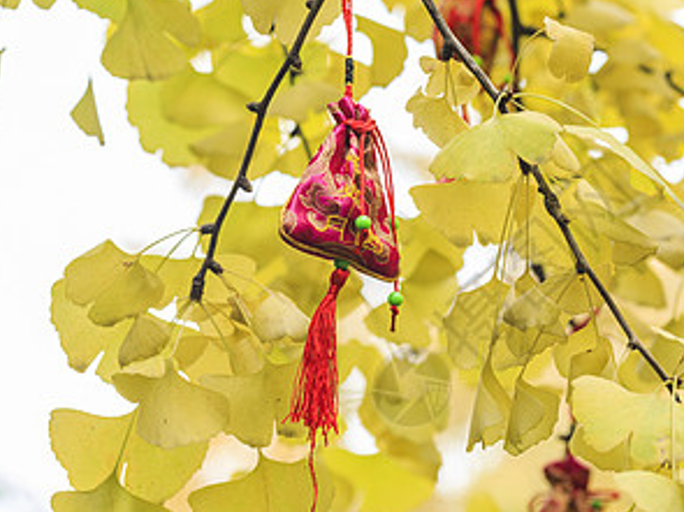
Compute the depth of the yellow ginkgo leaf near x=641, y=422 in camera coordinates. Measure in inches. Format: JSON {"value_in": 30.4}
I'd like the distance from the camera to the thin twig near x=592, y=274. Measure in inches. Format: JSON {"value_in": 32.4}
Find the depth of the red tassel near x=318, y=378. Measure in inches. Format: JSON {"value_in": 34.2}
